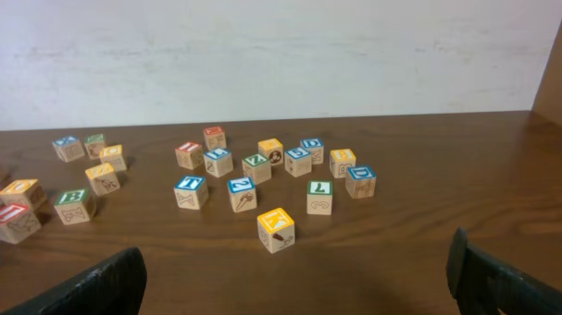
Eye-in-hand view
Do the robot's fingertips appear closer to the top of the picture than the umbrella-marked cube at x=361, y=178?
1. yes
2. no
2.
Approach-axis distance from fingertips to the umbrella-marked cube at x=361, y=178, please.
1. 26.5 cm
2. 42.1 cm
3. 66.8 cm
1.
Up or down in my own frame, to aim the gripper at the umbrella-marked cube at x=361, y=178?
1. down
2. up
1.
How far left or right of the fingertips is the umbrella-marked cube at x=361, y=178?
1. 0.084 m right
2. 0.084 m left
1.
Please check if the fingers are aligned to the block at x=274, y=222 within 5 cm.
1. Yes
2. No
2.
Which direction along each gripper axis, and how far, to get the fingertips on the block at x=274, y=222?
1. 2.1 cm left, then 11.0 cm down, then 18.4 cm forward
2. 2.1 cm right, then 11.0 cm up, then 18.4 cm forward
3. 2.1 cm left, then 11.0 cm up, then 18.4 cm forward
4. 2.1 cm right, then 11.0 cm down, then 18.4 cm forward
1.
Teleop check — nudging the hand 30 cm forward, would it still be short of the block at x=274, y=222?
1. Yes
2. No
2.
